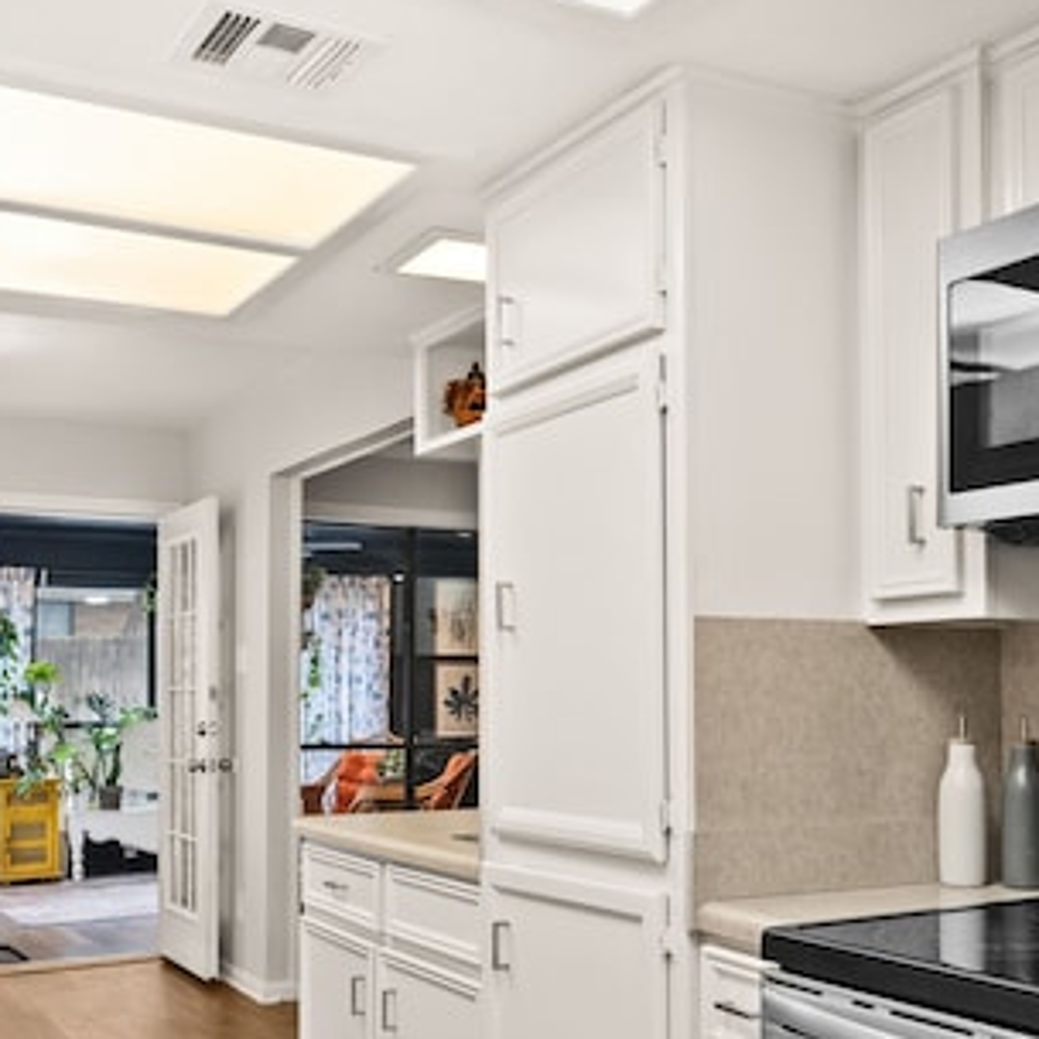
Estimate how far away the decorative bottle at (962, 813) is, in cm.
241.8
